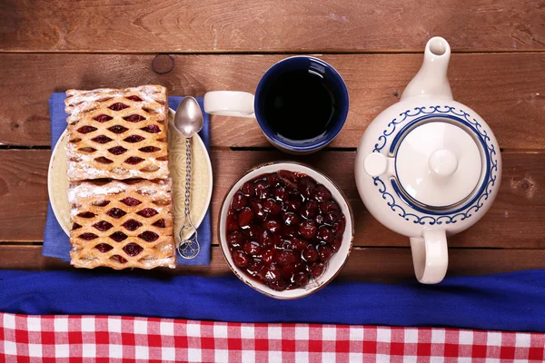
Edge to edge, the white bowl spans 116 mm.
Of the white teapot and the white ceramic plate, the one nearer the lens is the white teapot.
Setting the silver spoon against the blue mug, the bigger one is the silver spoon.
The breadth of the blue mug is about 81 mm.
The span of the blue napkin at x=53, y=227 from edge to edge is 165 mm.
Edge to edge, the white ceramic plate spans 151 mm.
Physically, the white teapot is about 187 mm in length.
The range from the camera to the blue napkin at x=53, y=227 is 649 mm.
